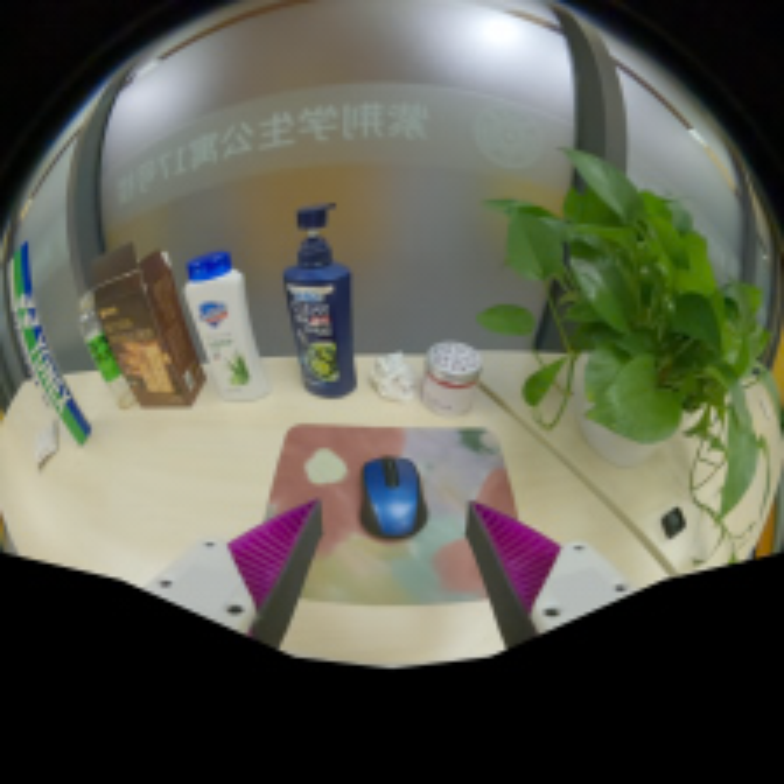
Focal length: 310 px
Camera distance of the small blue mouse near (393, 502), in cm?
Around 25.8 cm.
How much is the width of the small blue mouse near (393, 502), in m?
I'd say 0.050 m.
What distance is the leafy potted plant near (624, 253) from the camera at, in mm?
That's 193 mm.
